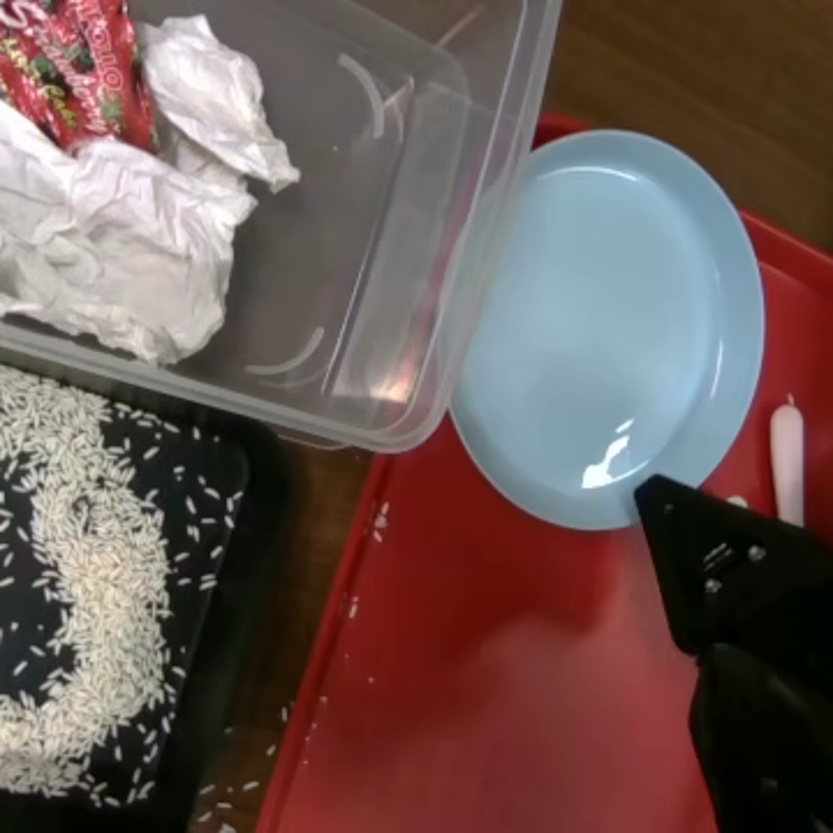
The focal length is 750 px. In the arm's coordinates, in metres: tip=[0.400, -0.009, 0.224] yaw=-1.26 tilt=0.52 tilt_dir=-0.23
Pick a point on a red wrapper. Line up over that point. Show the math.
Red wrapper: pixel (59, 42)
Going straight down, the gripper lands at: (174, 488)
Gap right in the picture ≈ -0.045 m
Gap up in the picture ≈ 0.166 m
Picture right, in the arm's axes = (cos(yaw), sin(yaw)) = (cos(-1.26), sin(-1.26)) = (0.306, -0.952)
Picture up, in the arm's axes = (-sin(yaw), cos(yaw)) = (0.952, 0.306)
Move = gap right × picture right + gap up × picture up = -0.045 × (0.306, -0.952) + 0.166 × (0.952, 0.306) = (0.144, 0.094) m
Target = tip + move = (0.400, -0.009) + (0.144, 0.094) = (0.544, 0.085) m
Length of the move = √(0.144² + 0.094²) = 0.172 m
Lined up before moving (within 0.02 m)? 0.172 ≥ 0.02, so no
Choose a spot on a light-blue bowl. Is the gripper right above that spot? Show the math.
Light-blue bowl: pixel (618, 343)
Going straight down, the gripper lands at: (174, 488)
Gap right in the picture ≈ 0.218 m
Gap up in the picture ≈ 0.068 m
Picture right, in the arm's axes = (cos(yaw), sin(yaw)) = (cos(-1.26), sin(-1.26)) = (0.306, -0.952)
Picture up, in the arm's axes = (-sin(yaw), cos(yaw)) = (0.952, 0.306)
Move = gap right × picture right + gap up × picture up = 0.218 × (0.306, -0.952) + 0.068 × (0.952, 0.306) = (0.131, -0.187) m
Target = tip + move = (0.400, -0.009) + (0.131, -0.187) = (0.531, -0.196) m
Length of the move = √(0.131² + (-0.187)²) = 0.228 m
Lined up (within 0.02 m)? 0.228 ≥ 0.02, so no
